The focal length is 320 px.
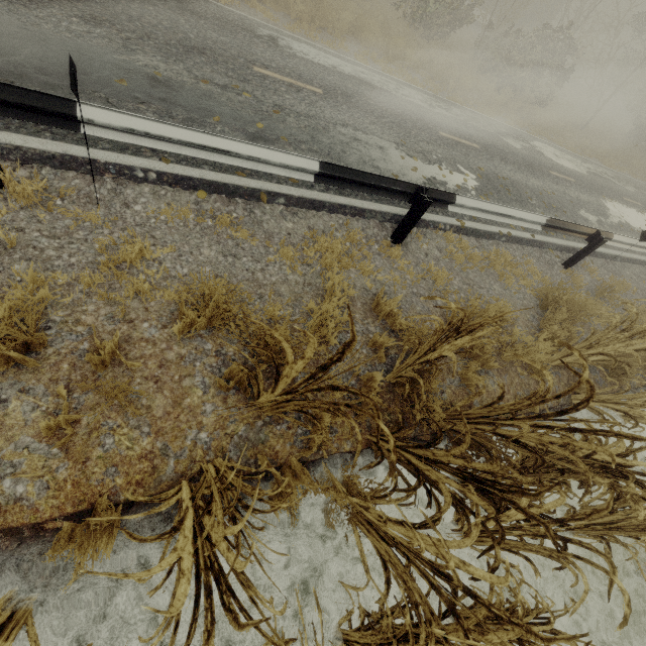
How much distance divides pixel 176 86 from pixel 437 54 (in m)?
14.5

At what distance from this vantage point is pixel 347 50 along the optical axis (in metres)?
10.8

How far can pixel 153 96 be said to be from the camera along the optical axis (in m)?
4.72

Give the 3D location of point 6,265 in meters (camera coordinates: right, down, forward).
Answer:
(-2.81, -0.51, 2.87)

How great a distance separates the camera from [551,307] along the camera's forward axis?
5.58 metres

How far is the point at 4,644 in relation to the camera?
167 centimetres

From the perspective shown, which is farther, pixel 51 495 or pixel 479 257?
pixel 479 257

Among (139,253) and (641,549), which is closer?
(139,253)

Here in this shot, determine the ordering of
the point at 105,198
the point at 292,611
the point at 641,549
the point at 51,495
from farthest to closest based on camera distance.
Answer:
1. the point at 641,549
2. the point at 105,198
3. the point at 292,611
4. the point at 51,495

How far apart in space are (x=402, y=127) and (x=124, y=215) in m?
6.92

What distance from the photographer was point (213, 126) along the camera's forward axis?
4.91 meters

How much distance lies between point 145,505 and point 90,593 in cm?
60

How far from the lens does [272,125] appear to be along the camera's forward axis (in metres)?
5.57

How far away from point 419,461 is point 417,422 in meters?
0.33

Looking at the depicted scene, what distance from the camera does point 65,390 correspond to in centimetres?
233

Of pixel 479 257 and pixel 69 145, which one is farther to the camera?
pixel 479 257

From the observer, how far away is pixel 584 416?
5371mm

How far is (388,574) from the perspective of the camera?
7.80 feet

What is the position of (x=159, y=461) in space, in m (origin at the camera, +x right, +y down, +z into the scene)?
(-1.30, 1.11, 2.58)

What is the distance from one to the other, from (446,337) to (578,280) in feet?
21.2

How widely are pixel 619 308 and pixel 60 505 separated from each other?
10.3 metres

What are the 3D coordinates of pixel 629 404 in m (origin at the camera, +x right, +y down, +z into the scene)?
(4.34, 1.15, 4.58)

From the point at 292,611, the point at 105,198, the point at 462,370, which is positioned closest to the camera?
the point at 292,611
